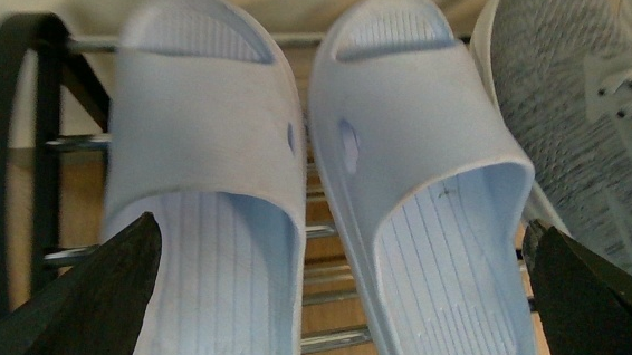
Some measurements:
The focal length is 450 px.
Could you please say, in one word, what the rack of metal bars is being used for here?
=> Storage
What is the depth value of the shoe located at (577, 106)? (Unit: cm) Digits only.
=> 22.8
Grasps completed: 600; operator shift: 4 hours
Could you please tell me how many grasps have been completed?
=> 600 grasps
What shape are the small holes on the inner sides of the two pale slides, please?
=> Oval
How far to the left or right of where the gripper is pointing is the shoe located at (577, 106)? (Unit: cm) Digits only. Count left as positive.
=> -13.5
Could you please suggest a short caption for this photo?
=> Pale slippers on a metal rack
